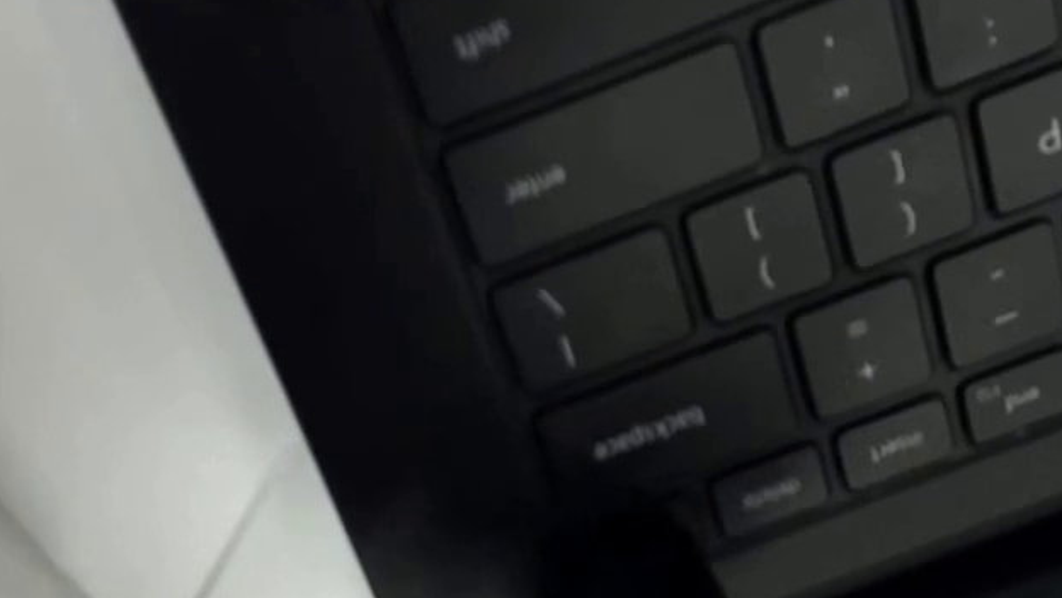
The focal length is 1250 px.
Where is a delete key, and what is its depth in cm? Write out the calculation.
Position in the image: (768, 489)
Edges: (717, 513), (825, 472)
Apparent size = √((825 - 717)² + (513 - 472)²) = 116 px
True size ≈ 1.6 cm
Distance = focal length · true size / apparent size = 1250 · 1.6 / 116 = 17.2 cm
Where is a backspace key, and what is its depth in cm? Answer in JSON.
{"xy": [662, 418], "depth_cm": 16.4}
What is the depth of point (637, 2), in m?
0.145
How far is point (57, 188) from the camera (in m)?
0.158
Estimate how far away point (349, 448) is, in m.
0.162
